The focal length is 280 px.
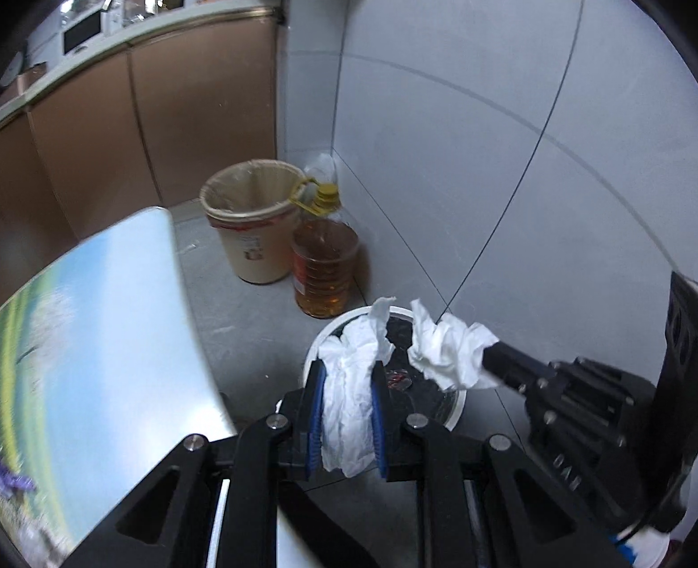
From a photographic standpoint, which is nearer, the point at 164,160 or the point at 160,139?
the point at 160,139

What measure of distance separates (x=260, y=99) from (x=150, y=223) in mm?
691

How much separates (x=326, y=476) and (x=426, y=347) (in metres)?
0.483

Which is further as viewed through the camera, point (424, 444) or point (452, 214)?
point (452, 214)

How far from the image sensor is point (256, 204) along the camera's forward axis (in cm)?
76.6

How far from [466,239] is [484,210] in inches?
2.20

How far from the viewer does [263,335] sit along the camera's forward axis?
68.0cm

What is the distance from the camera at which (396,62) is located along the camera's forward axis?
14.18 inches

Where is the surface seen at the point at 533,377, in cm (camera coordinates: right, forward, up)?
(10.6, 12.5, -5.2)

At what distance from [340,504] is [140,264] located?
22.16 inches

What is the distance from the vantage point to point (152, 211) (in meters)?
0.259

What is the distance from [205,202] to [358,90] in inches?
17.36

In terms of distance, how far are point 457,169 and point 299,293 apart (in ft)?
1.565

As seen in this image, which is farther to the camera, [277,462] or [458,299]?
[458,299]

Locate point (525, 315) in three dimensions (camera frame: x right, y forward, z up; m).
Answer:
(0.207, 0.272, -0.035)

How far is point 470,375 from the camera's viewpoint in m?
0.151

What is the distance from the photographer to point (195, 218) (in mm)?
938

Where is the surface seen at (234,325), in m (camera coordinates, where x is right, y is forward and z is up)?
(-0.308, 0.686, -0.110)

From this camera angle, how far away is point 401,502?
0.444 m

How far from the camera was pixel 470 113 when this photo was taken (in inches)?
10.57

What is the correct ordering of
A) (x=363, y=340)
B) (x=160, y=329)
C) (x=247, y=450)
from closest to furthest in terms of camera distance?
(x=247, y=450) → (x=363, y=340) → (x=160, y=329)

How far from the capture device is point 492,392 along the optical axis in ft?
1.130

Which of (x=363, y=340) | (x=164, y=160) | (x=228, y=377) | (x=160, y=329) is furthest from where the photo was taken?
(x=164, y=160)
